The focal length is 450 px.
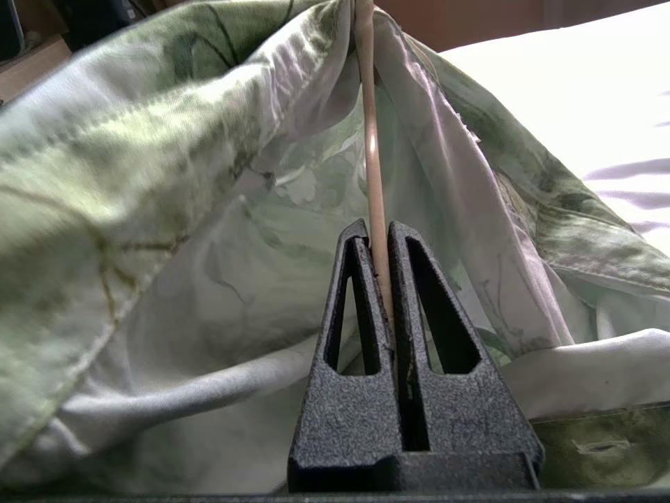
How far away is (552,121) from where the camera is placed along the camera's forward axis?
45.3 centimetres

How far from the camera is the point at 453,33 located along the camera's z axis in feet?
4.32

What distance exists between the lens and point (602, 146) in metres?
0.40

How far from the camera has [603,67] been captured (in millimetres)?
500

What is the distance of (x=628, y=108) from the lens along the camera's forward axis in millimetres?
428

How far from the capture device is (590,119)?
0.44 metres

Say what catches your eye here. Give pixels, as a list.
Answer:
- shirt [107, 209]
- hanger [373, 175]

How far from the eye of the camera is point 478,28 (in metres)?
1.30

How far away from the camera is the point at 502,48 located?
61.5cm
